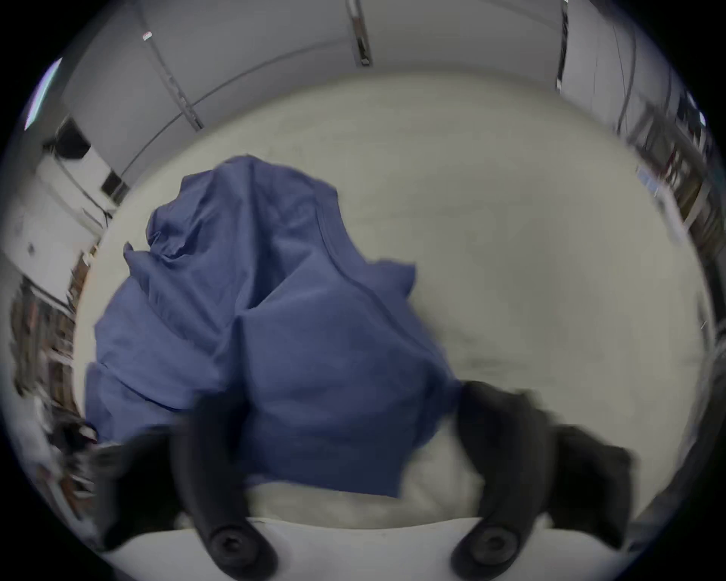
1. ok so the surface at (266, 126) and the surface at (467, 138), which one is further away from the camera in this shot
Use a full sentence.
Of the surface at (266, 126) and the surface at (467, 138), the more remote from the camera is the surface at (266, 126).
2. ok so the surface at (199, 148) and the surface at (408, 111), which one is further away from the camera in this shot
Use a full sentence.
Of the surface at (199, 148) and the surface at (408, 111), the more remote from the camera is the surface at (199, 148).
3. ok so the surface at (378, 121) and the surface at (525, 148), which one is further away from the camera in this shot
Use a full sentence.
Of the surface at (378, 121) and the surface at (525, 148), the more remote from the camera is the surface at (378, 121).
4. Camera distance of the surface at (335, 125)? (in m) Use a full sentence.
In this image, the depth of the surface at (335, 125) is roughly 0.188 m.
